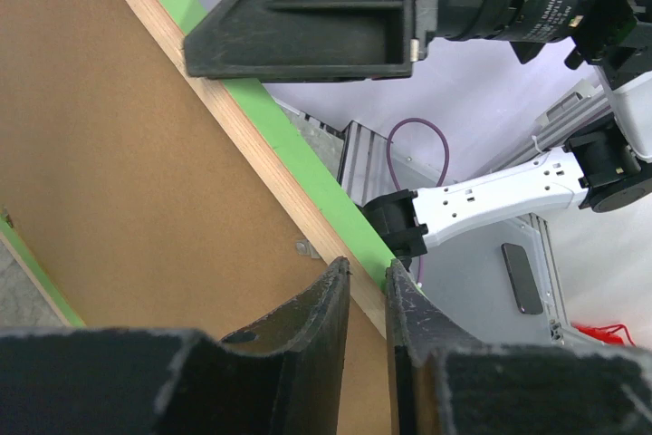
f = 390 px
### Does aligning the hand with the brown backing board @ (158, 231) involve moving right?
no

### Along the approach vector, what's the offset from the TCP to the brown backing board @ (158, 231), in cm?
Around 6 cm to go.

